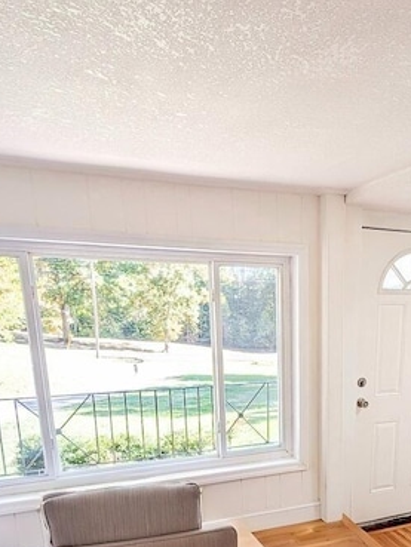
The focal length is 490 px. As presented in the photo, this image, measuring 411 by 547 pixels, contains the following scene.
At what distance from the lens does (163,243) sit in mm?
3265

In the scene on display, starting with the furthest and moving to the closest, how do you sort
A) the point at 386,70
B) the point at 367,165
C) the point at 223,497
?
the point at 223,497 → the point at 367,165 → the point at 386,70

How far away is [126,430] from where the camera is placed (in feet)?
10.7

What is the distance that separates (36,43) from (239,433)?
2479 mm

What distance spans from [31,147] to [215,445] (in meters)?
1.99

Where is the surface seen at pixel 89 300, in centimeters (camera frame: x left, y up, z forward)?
(66, -21, 325)

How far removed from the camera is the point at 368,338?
343 centimetres

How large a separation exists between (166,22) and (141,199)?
68.4 inches

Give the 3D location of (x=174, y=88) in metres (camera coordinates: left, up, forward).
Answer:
(0.07, 0.57, 1.96)

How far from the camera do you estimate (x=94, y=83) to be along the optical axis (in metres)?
1.99

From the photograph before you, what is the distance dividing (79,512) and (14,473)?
1.80 metres

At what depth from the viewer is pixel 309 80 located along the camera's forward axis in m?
1.79

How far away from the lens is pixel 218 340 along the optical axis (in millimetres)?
3392

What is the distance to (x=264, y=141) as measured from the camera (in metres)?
2.46

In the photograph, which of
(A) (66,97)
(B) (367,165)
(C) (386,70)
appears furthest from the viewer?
(B) (367,165)

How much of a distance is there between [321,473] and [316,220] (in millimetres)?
1793

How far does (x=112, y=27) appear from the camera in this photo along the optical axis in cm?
161

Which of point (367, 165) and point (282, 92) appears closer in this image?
point (282, 92)

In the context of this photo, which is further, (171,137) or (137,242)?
(137,242)

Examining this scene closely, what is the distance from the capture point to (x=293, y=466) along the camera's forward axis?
331 cm

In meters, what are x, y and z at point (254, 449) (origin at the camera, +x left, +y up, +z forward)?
(-0.34, -1.27, 3.40)

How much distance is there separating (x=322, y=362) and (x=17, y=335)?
1.89m
